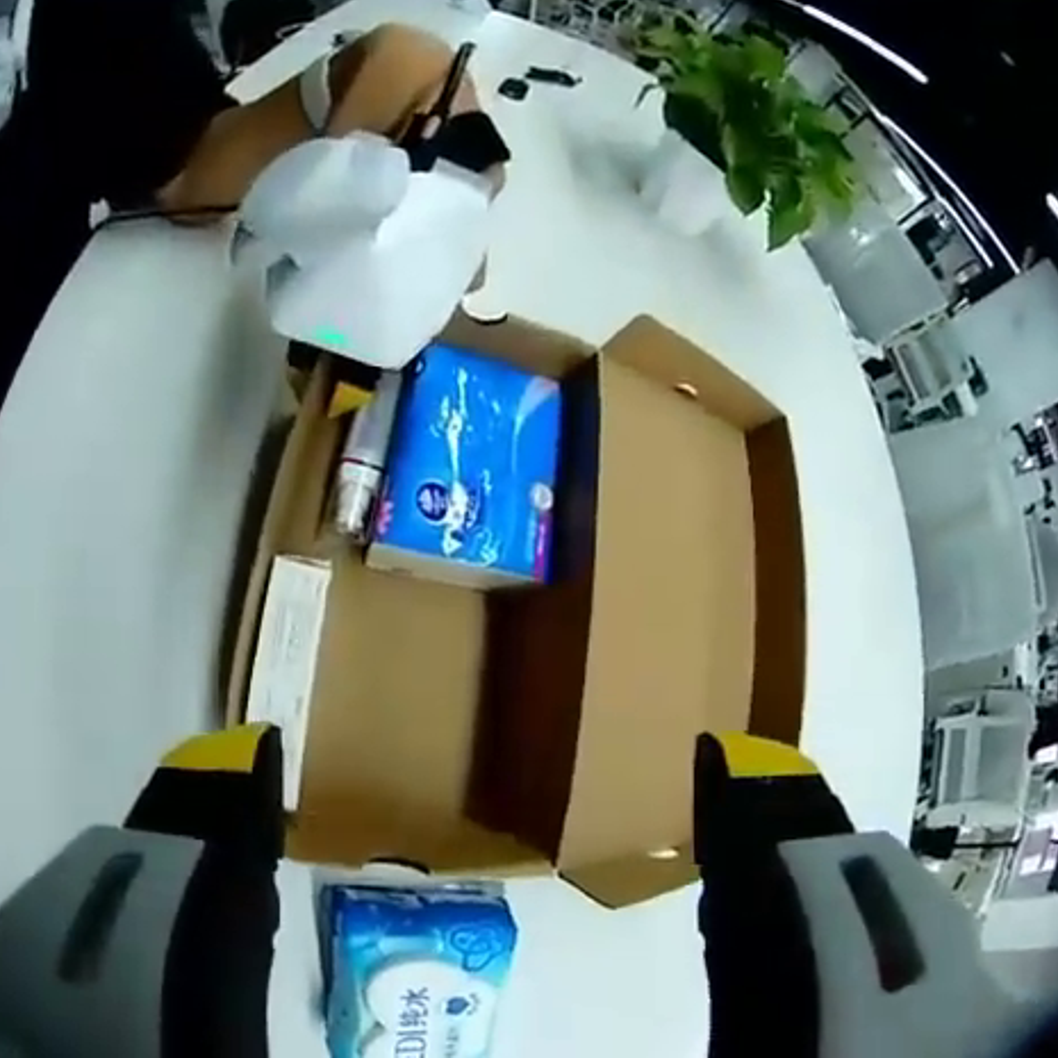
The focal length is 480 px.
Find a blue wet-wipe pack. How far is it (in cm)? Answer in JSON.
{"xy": [467, 499], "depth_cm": 25.5}
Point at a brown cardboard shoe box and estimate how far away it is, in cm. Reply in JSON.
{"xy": [508, 733], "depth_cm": 26.7}
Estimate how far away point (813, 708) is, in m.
0.383
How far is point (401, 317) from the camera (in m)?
0.148
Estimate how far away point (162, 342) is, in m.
0.279
